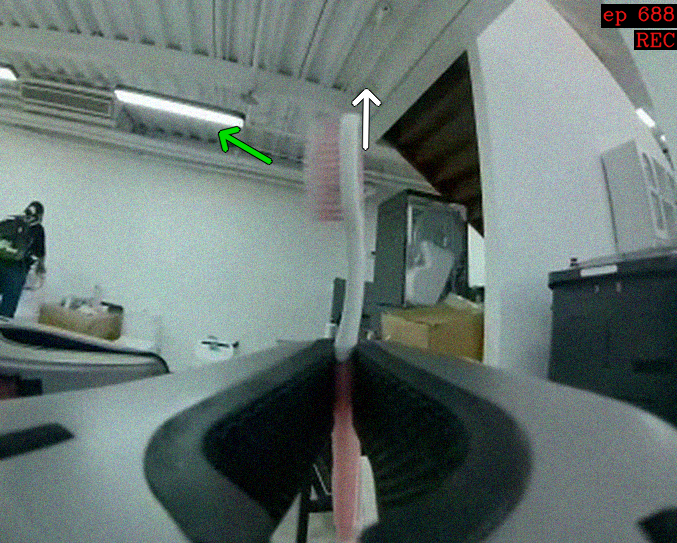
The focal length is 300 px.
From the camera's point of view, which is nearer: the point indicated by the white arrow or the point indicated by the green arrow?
Pretty sure it's the point indicated by the white arrow.
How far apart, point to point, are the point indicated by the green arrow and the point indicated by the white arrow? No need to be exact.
Roughly 2.0 m.
